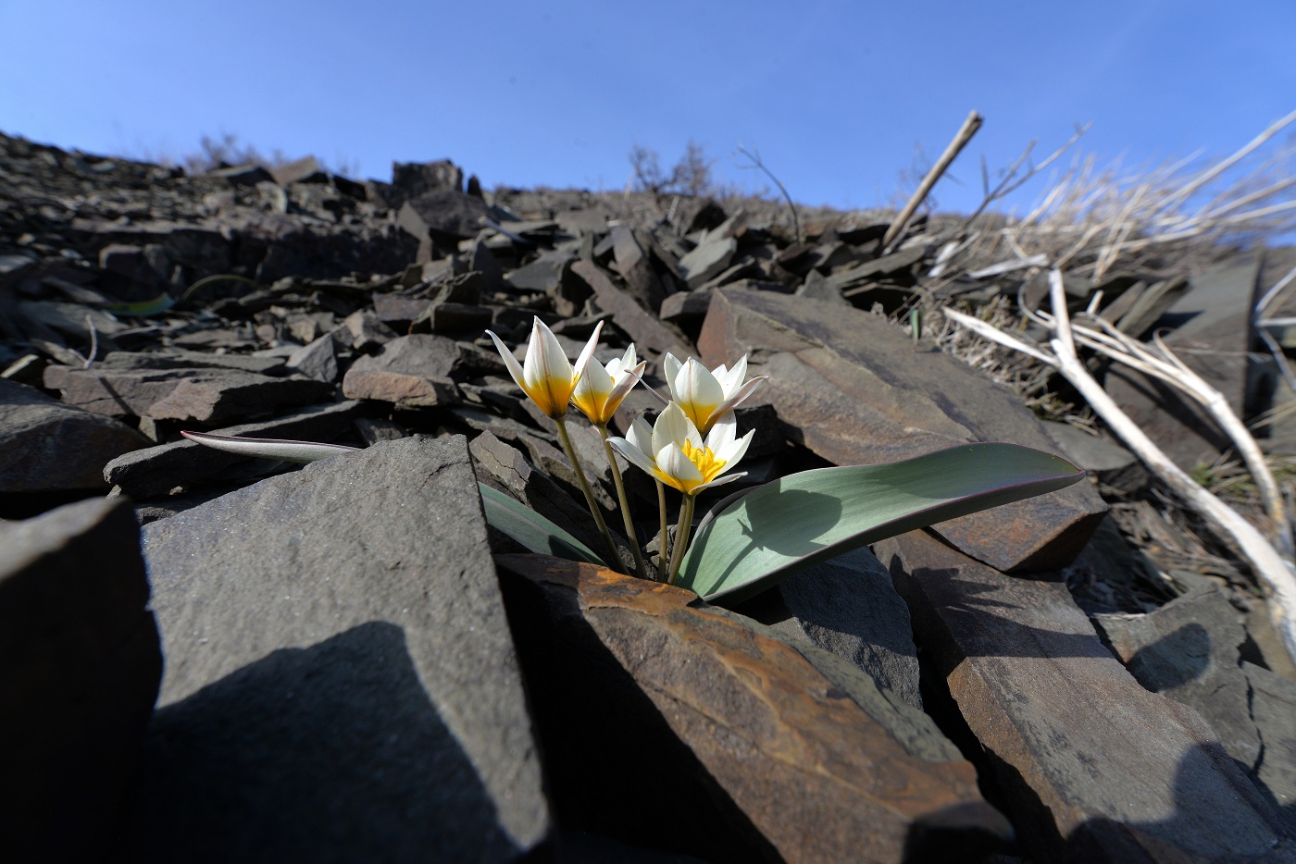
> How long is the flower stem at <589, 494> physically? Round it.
Approx. 5 cm.
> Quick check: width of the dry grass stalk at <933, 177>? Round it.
Approx. 1 cm.
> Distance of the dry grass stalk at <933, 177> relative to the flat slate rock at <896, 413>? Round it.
Approx. 35 cm.
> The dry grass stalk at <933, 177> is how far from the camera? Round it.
Approx. 57 cm.
